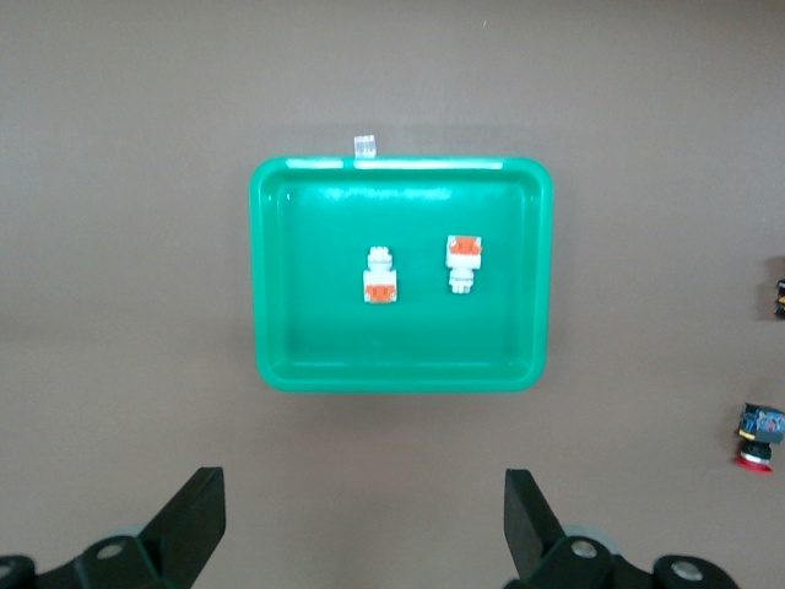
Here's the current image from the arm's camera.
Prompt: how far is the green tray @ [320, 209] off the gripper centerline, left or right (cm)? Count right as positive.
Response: -7.7

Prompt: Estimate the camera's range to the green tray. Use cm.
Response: 54.5

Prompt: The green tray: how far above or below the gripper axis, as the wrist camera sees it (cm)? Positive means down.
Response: -13.2

